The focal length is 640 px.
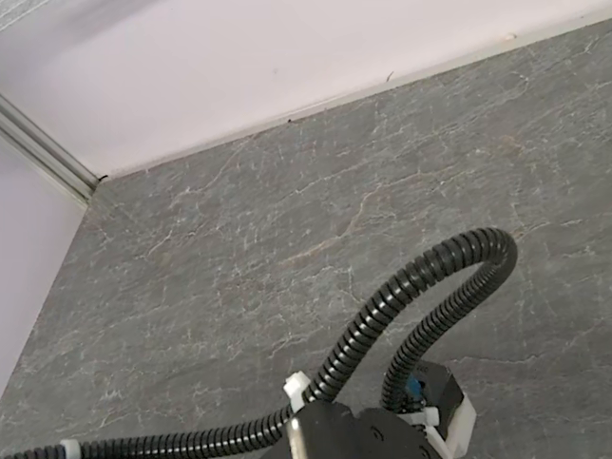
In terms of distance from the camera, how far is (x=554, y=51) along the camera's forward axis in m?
0.578

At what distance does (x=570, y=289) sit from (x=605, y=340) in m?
0.046

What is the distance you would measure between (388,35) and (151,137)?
1.218 ft

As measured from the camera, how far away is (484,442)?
1.346 ft

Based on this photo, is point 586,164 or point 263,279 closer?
point 586,164

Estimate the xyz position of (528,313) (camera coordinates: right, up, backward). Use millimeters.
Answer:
(160, -57, -445)

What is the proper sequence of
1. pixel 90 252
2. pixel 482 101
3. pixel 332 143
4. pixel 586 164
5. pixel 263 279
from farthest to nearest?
pixel 90 252 → pixel 332 143 → pixel 263 279 → pixel 482 101 → pixel 586 164

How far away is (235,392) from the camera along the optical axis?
1.871ft

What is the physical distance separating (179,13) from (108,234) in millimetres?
286

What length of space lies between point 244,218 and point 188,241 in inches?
3.25

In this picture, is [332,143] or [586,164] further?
[332,143]

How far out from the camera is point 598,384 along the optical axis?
0.390m

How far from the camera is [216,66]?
30.72 inches

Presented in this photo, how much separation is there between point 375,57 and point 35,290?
56.6 cm

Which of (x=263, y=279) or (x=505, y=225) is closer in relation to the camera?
(x=505, y=225)

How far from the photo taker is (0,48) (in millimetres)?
857

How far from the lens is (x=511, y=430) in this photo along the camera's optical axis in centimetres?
40.4

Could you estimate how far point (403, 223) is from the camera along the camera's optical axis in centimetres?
56.6

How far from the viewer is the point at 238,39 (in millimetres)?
744

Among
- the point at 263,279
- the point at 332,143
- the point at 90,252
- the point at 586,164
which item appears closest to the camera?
the point at 586,164

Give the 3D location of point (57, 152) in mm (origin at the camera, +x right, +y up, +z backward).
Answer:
(-359, 101, -973)

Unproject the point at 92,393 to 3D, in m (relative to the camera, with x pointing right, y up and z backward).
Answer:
(-0.228, -0.168, -0.691)

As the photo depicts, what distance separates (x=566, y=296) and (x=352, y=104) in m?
0.350
